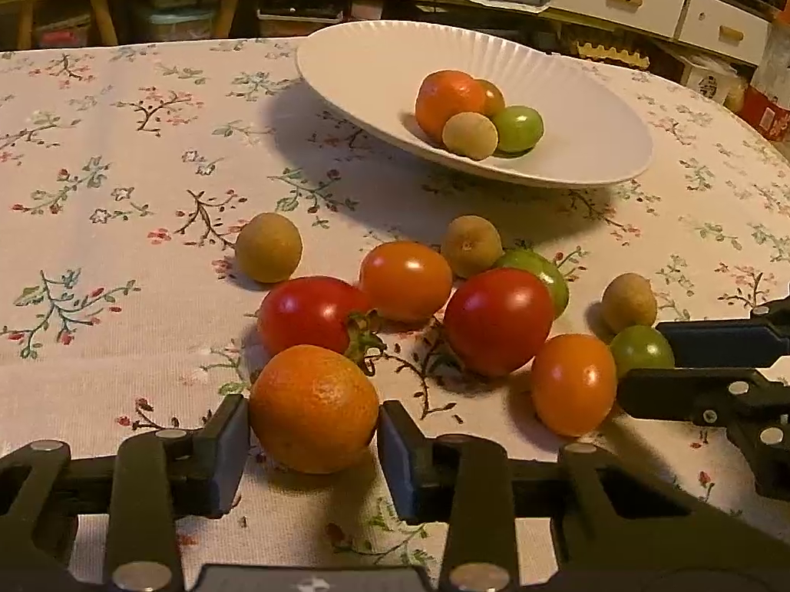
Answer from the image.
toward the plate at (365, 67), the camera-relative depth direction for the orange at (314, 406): farther
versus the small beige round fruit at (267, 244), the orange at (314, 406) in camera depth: closer
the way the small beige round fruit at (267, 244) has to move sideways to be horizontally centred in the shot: right.
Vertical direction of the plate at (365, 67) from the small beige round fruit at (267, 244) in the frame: up
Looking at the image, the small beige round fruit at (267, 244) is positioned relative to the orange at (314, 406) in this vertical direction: up.
